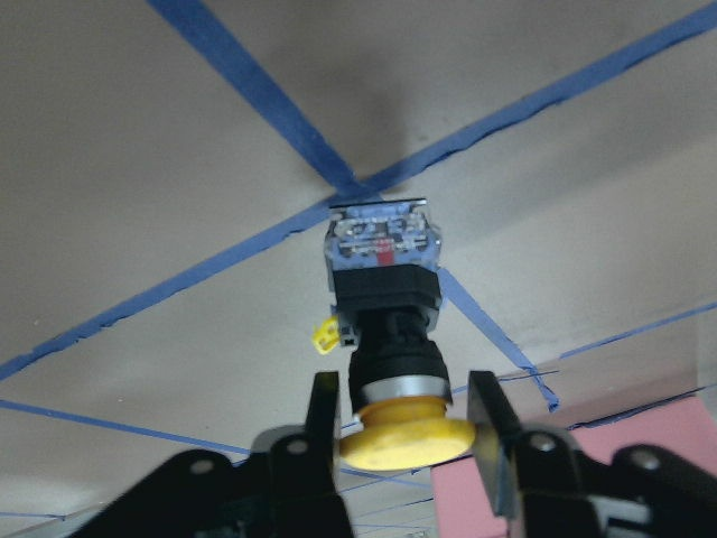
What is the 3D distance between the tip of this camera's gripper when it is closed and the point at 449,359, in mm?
187

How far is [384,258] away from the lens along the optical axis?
0.152 m

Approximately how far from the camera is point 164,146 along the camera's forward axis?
0.515 feet

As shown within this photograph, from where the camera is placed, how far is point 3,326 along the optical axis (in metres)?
0.226

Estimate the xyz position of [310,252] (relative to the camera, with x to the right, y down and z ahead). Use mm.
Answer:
(-23, -6, 215)

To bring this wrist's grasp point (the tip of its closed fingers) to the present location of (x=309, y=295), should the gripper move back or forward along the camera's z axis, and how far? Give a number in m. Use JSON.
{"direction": "forward", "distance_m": 0.084}

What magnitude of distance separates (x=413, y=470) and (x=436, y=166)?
1.681ft

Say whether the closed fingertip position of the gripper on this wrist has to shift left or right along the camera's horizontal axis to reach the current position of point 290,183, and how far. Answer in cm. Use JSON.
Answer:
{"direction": "left", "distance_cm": 3.8}

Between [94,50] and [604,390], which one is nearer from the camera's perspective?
[94,50]

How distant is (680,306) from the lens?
12.83 inches

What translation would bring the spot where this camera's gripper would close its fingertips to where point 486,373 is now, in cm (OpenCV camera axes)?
(2.4, -0.7, -0.4)

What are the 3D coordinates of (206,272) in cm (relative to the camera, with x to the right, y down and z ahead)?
(-6.6, 0.2, 21.5)

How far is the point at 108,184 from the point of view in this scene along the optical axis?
16.6 cm

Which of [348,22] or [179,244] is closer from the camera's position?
[348,22]

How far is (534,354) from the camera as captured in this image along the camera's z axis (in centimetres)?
35.7

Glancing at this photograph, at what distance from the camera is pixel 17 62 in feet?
0.420

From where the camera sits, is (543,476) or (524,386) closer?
(543,476)

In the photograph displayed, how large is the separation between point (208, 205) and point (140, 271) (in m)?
0.049

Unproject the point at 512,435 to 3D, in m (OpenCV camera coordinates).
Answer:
(0.034, 0.039, 0.121)

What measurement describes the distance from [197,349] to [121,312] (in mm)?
52

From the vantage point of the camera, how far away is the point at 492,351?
0.340 metres

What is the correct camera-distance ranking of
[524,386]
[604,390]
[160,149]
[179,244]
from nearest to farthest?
[160,149] → [179,244] → [524,386] → [604,390]

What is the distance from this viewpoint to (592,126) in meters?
0.177

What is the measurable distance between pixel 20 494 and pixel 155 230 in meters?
0.404

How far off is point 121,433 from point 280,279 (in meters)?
0.217

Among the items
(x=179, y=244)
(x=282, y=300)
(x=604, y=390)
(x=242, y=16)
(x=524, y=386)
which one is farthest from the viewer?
(x=604, y=390)

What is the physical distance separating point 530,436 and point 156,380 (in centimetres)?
24.0
